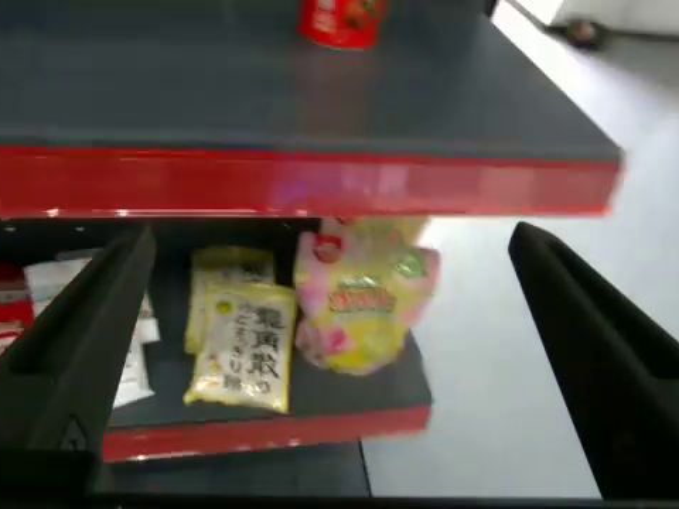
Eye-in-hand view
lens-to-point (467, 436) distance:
49 inches.
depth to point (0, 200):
10 inches.
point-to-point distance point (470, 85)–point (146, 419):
20 inches.
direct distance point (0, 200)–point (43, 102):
3 inches.
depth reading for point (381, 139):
12 inches.
